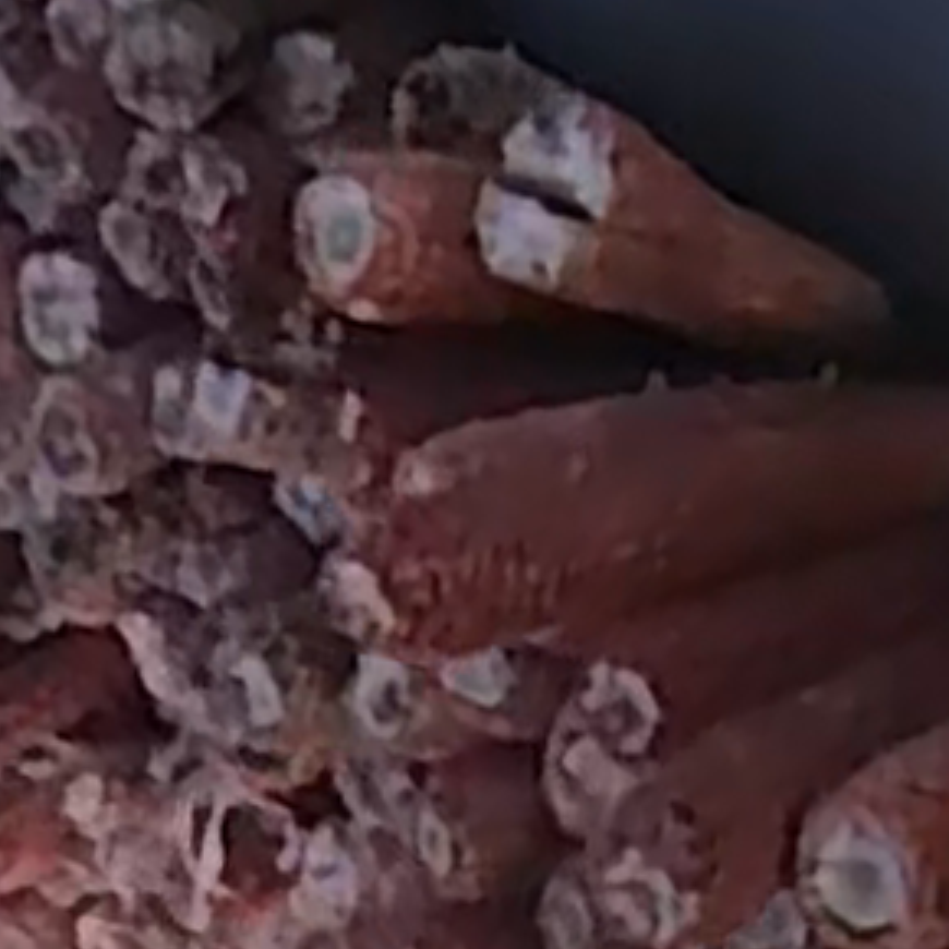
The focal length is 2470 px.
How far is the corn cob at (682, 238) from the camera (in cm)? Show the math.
Opposite edges: (501, 138), (881, 327)
Real span ≈ 8.7 cm
Span in the image = √((881 - 501)² + (327 - 138)²) = 424 px
Distance from the camera = focal length × real span / span in the image = 2470 × 8.7 / 424 = 50.7 cm
